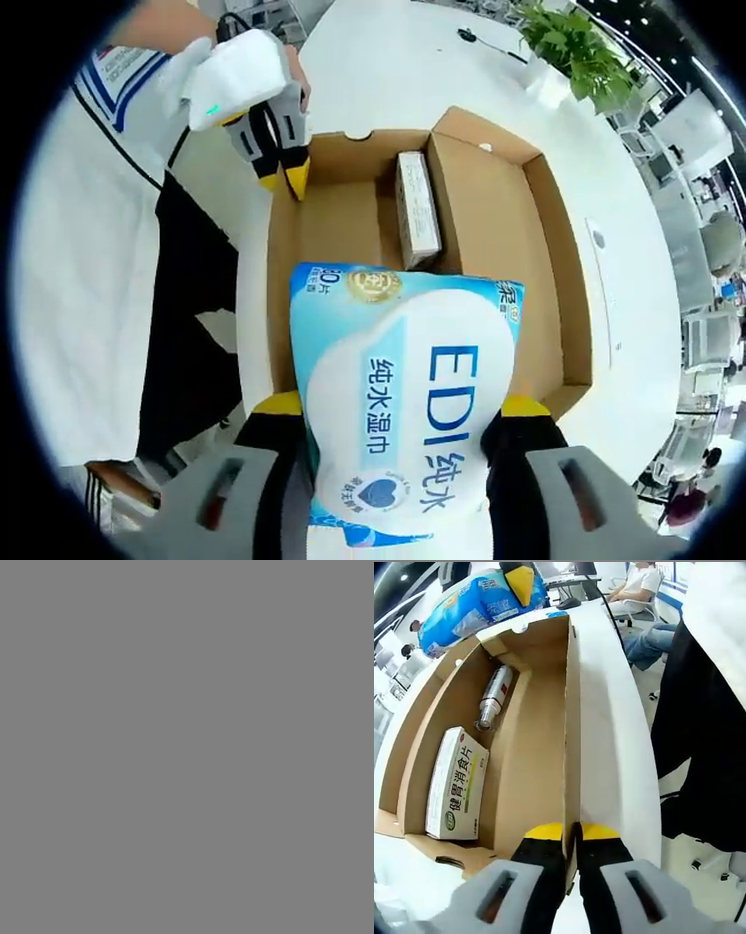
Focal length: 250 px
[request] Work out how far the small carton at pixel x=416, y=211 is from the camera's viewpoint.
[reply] 0.226 m.
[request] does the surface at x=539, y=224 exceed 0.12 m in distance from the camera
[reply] Yes.
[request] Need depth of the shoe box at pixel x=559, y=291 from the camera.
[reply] 0.244 m.
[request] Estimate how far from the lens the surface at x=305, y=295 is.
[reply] 0.079 m.
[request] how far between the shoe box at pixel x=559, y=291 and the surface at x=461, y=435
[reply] 0.250 m.
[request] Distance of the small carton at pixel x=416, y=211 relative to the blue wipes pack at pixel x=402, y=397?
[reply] 0.189 m.
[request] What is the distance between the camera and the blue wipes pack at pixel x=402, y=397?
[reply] 0.070 m.
